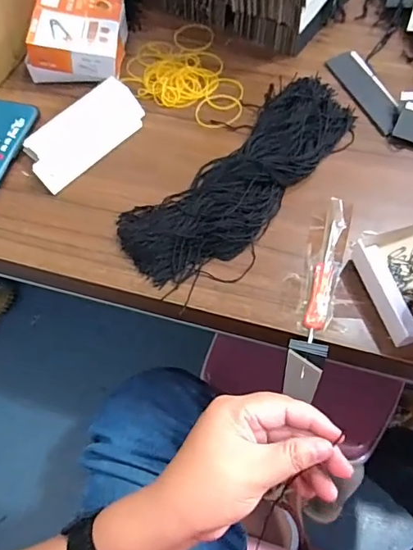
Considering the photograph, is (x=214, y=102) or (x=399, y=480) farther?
(x=399, y=480)

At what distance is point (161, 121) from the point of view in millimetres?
529

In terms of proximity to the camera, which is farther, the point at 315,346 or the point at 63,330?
the point at 63,330

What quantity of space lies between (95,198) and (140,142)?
0.284 feet

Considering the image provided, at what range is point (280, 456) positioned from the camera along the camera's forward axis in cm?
27.7

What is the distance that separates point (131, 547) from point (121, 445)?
24.5cm

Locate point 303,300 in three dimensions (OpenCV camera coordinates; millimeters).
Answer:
(87, 23, 410)

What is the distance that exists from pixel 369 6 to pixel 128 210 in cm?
41.1

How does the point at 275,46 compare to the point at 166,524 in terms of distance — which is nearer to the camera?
the point at 166,524

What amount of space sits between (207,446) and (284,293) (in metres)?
0.175

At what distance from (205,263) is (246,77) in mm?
252

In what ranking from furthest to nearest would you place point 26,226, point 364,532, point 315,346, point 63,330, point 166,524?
point 63,330
point 364,532
point 26,226
point 315,346
point 166,524

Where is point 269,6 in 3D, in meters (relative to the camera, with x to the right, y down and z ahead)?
(0.070, -0.297, 0.531)

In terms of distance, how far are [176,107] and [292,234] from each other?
21.0 centimetres

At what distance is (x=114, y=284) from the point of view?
1.407ft

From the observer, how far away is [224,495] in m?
0.271

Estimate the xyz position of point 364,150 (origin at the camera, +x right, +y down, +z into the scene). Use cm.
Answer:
(16.6, -13.0, 49.2)

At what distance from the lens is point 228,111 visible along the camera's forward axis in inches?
20.80

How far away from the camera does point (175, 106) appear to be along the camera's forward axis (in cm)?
53.7

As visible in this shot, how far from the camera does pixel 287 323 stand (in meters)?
0.402

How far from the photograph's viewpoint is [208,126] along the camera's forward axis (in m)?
0.521

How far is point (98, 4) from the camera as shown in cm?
56.4

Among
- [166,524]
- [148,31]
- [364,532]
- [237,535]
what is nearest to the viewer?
[166,524]
